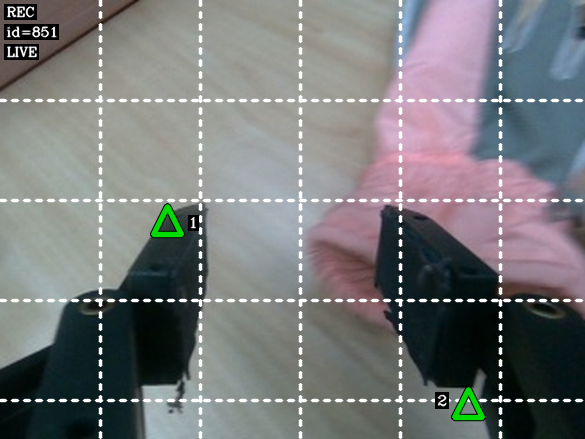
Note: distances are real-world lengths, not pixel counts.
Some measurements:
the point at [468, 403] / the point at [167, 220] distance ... 13.4 cm
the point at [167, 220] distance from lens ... 9.2 cm
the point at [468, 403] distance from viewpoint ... 15.6 cm
